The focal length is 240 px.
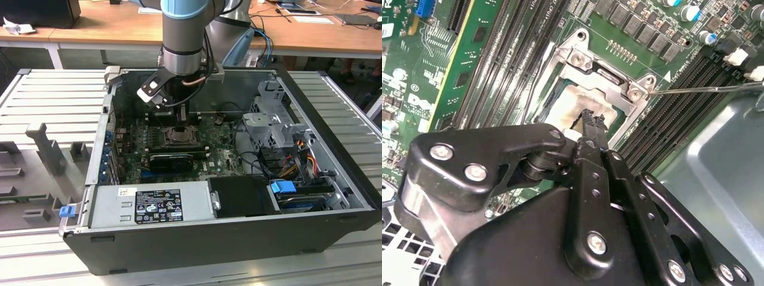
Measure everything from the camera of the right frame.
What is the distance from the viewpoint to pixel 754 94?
162mm

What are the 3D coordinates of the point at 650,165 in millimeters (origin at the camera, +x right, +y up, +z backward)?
(67, -19, -201)

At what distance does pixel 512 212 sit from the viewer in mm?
68

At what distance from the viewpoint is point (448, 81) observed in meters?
0.13

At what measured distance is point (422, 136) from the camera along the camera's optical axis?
70 mm

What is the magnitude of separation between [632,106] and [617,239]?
11.0 centimetres

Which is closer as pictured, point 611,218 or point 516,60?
point 611,218

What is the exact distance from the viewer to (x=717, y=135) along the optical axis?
0.18 metres

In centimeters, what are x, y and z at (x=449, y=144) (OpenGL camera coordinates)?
(-3.8, -0.1, -7.3)

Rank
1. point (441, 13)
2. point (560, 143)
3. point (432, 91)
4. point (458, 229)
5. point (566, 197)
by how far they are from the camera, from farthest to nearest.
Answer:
1. point (432, 91)
2. point (441, 13)
3. point (560, 143)
4. point (566, 197)
5. point (458, 229)

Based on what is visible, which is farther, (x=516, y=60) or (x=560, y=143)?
(x=516, y=60)

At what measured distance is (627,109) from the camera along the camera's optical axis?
0.17 m

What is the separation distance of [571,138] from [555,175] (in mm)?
26

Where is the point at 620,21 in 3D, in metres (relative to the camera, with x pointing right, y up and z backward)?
(0.028, 0.071, -0.137)

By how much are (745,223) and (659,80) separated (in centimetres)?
10.2

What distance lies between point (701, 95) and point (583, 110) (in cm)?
8.5

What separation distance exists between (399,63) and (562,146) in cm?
13.0

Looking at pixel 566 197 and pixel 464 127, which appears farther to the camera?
pixel 464 127

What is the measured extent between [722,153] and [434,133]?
0.584ft

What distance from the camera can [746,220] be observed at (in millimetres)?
133

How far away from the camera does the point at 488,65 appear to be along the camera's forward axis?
15.4 centimetres

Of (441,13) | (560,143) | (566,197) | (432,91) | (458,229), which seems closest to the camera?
(458,229)

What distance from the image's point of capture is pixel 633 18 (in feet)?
0.45
